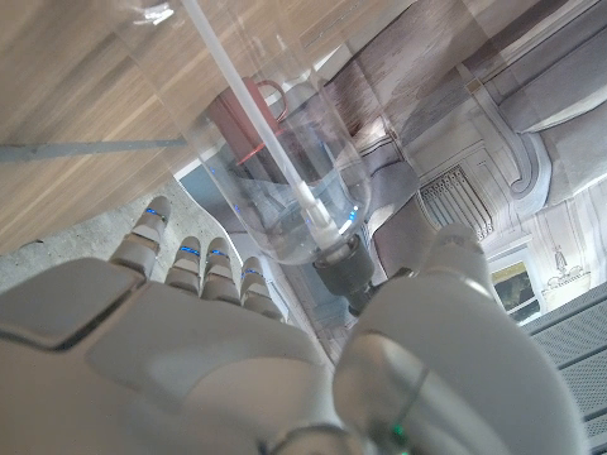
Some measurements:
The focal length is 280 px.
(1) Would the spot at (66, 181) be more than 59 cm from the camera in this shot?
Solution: no
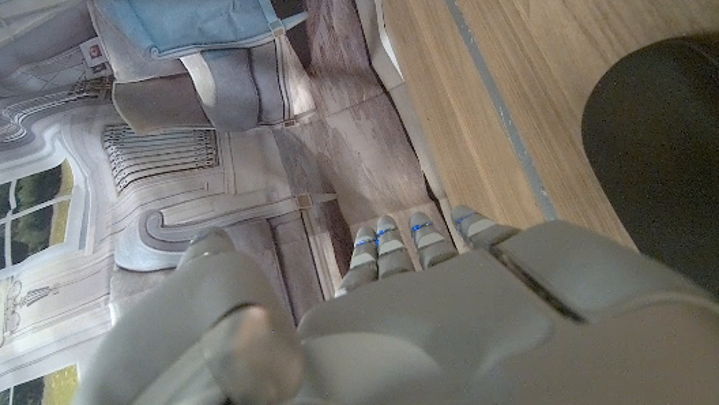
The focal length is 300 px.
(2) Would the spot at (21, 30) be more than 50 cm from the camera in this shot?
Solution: yes
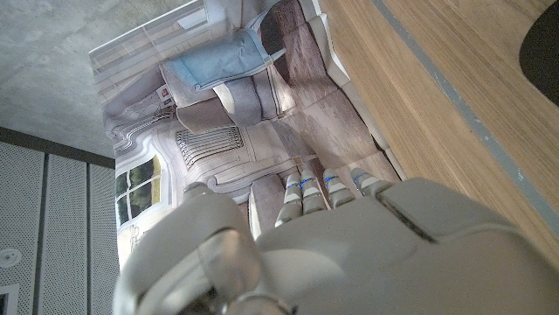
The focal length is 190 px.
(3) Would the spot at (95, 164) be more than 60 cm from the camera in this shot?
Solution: yes
